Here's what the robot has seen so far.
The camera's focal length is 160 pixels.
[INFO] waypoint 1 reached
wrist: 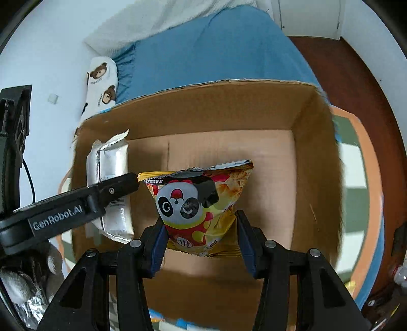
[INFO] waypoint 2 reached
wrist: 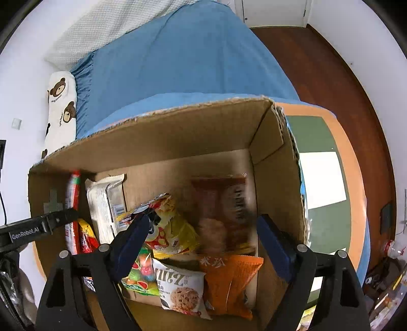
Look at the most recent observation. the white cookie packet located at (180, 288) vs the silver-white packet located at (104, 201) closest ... The white cookie packet.
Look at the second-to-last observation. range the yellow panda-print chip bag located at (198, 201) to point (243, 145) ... 155 mm.
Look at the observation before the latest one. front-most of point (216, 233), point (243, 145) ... Point (216, 233).
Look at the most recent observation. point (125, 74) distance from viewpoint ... 674 mm.
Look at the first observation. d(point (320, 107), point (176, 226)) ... 154 mm.
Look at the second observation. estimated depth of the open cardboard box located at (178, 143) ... 144 mm.
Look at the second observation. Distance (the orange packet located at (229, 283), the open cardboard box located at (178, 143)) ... 159 mm.
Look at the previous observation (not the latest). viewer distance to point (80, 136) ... 200 mm.
